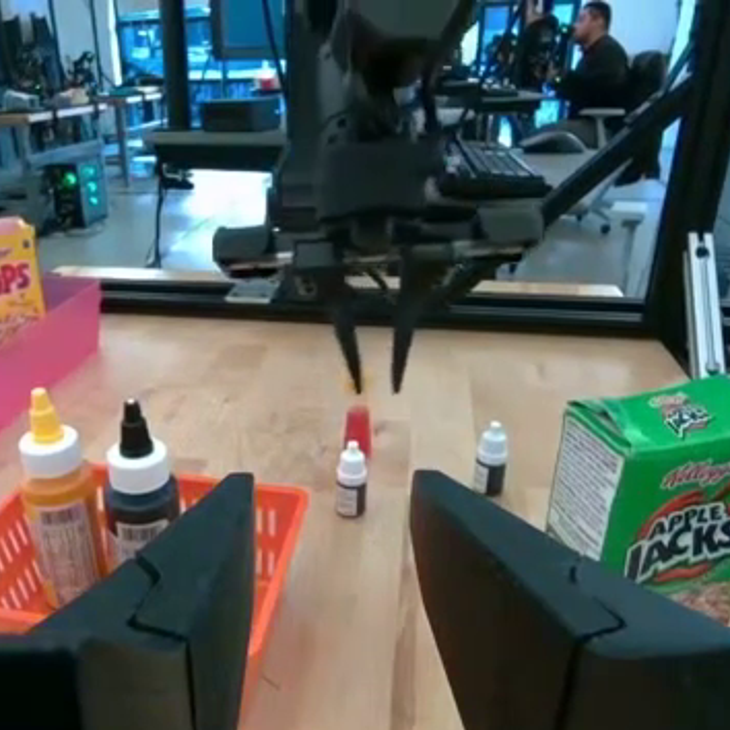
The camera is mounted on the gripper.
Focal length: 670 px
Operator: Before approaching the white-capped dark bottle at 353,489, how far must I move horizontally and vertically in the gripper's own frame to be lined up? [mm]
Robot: 41mm right; 145mm down
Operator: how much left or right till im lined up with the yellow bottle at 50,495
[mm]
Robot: 112mm left
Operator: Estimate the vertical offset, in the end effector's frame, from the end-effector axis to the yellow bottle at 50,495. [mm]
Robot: 102mm down
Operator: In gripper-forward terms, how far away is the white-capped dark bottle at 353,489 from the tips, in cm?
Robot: about 26.0cm
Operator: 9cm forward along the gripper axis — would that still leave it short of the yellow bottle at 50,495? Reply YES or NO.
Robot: YES
